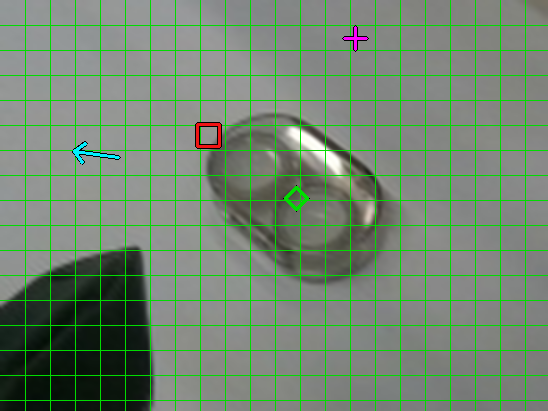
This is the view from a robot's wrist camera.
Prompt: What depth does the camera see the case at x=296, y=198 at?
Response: Maybe 233 mm.

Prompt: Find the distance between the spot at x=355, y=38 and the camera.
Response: The spot at x=355, y=38 sits about 292 mm away.

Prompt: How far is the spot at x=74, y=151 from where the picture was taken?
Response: Depth: 279 mm.

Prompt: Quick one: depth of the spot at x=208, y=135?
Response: Approximately 275 mm.

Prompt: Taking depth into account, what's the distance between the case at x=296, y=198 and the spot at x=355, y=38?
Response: Roughly 92 mm in a straight line.

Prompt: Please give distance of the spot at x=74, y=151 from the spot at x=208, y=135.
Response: I get 49 mm.

